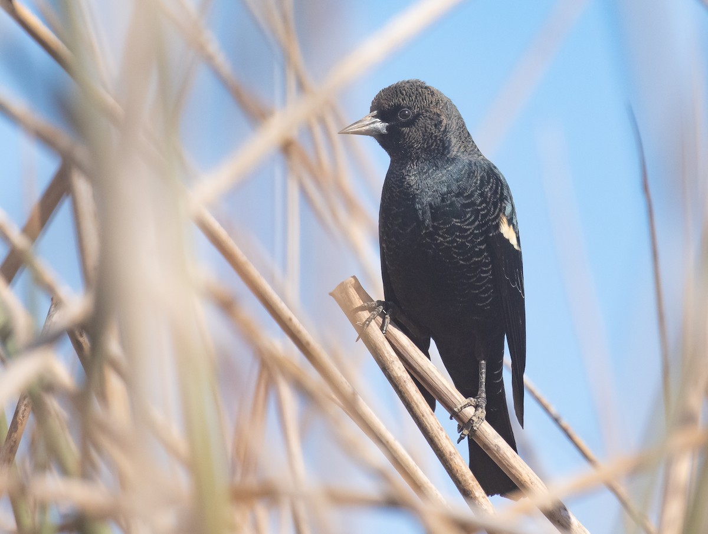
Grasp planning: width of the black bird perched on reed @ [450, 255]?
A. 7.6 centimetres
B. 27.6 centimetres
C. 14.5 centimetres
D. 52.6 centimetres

A. 7.6 centimetres

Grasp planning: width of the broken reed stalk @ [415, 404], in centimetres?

0.8 centimetres

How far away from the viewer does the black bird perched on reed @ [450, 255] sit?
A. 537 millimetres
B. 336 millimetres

A. 537 millimetres

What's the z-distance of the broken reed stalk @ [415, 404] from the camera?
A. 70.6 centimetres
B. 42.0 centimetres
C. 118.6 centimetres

B. 42.0 centimetres

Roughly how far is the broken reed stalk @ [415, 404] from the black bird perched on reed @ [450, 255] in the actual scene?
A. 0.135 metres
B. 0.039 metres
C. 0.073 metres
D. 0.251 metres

A. 0.135 metres

